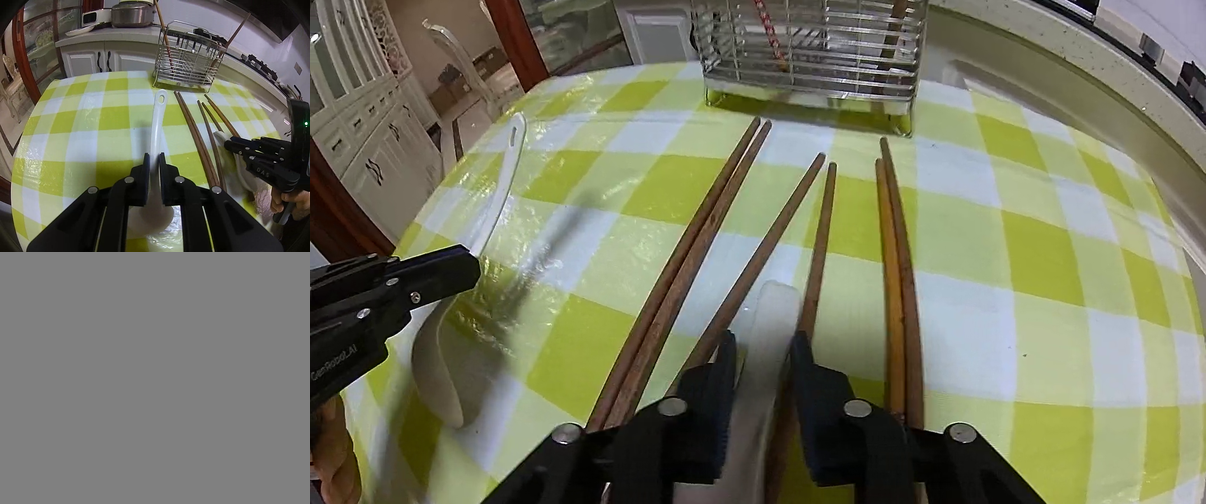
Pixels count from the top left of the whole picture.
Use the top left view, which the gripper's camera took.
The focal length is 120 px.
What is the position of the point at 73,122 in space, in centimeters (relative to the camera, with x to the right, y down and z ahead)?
(-15.7, -1.1, 19.3)

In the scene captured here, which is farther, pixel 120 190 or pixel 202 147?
pixel 202 147

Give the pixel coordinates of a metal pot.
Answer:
(131,14)

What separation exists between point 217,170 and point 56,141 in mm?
288

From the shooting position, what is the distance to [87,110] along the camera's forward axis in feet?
0.709

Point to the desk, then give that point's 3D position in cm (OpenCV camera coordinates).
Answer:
[81, 120], at (-14.0, -1.4, 19.8)

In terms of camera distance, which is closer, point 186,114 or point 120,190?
point 120,190

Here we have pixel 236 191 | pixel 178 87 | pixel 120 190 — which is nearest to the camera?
pixel 120 190

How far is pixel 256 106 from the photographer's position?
13.57 inches

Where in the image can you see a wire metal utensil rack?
[187,64]

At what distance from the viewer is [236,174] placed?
0.554ft

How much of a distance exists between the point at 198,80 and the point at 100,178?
290 mm

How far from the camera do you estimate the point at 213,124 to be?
0.780 ft

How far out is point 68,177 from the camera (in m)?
0.133

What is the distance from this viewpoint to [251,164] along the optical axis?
0.359ft

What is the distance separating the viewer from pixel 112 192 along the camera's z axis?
2.56 inches

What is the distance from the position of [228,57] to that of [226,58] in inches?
0.52

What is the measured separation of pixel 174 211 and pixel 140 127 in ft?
0.475

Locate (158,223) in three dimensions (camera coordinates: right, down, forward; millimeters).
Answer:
(4, 99, 94)

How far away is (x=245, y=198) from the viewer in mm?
138
